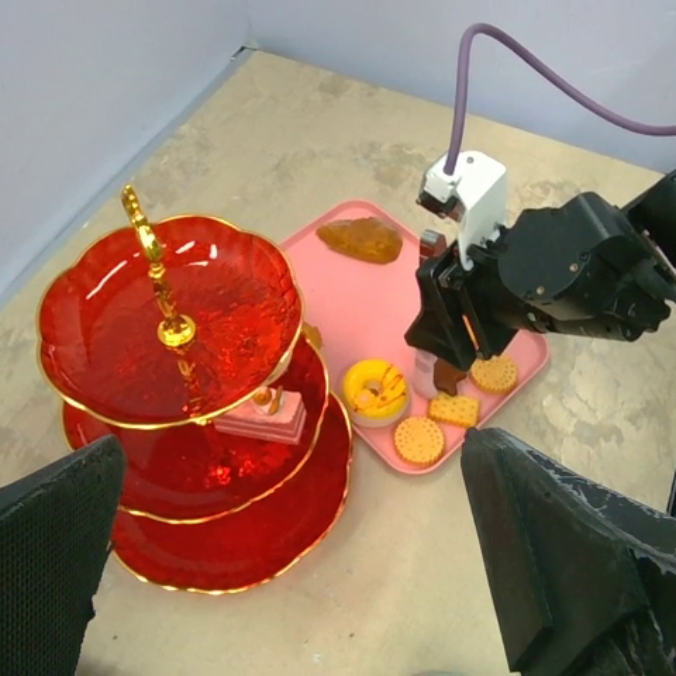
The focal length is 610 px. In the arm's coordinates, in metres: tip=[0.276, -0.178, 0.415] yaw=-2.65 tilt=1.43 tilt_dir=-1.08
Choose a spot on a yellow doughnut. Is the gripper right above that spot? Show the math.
Yellow doughnut: at (372, 380)
Spot straight below the gripper: (334, 661)
Gap right in the picture ~ 0.038 m
Gap up in the picture ~ 0.239 m
Picture right, in the arm's axes = (cos(yaw), sin(yaw)) = (cos(-2.65), sin(-2.65)) = (-0.882, -0.472)
Picture up, in the arm's axes = (-sin(yaw), cos(yaw)) = (0.472, -0.882)
Move = gap right * picture right + gap up * picture up = 0.038 * (-0.882, -0.472) + 0.239 * (0.472, -0.882) = (0.079, -0.229) m
Goal = tip + move = (0.276, -0.178) + (0.079, -0.229) = (0.355, -0.407) m
Length of the move = sqrt(0.079**2 + (-0.229)**2) = 0.242 m
Lined up (within 0.02 m)? 0.242 >= 0.02, so no
